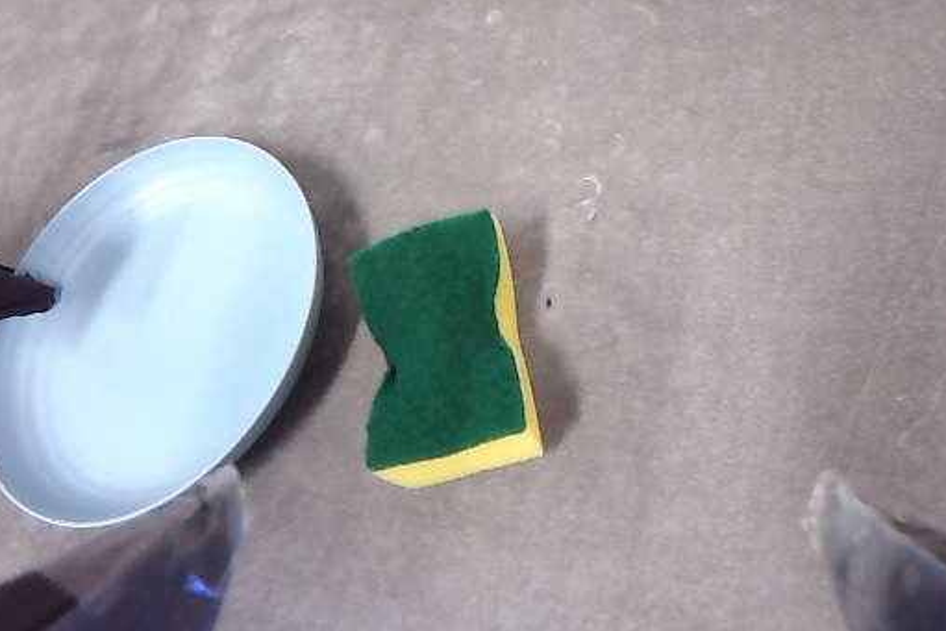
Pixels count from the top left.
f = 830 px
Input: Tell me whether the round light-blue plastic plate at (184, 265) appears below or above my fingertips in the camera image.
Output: above
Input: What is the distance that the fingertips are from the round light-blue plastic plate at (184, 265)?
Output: 35.3 cm
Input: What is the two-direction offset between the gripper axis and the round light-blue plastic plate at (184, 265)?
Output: left 18.0 cm / down 5.0 cm
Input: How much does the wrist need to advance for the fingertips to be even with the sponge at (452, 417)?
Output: 16.5 cm
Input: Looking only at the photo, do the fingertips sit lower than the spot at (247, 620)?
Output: no
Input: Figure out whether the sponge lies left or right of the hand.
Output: left
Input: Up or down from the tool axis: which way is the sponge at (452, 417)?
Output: down
